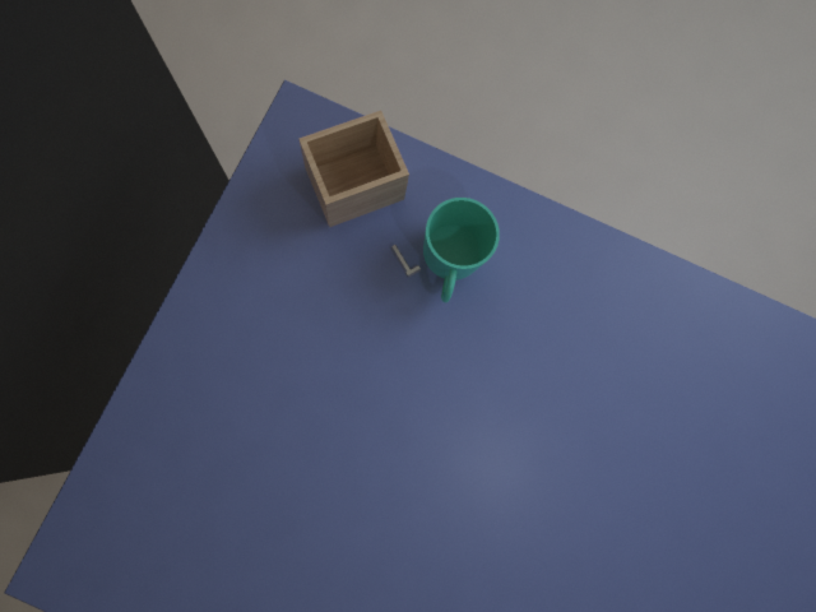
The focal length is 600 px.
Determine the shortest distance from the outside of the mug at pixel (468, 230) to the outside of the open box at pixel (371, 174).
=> 53 millimeters
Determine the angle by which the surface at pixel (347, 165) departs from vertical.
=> 89 deg
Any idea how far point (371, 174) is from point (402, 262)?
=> 133 millimeters
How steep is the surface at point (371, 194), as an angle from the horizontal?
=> 89 deg
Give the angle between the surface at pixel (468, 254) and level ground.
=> 0 deg
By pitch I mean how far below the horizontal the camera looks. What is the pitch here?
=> 78 deg
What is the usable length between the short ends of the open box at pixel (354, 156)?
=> 96 millimeters
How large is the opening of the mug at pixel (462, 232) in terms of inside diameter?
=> 85 millimeters
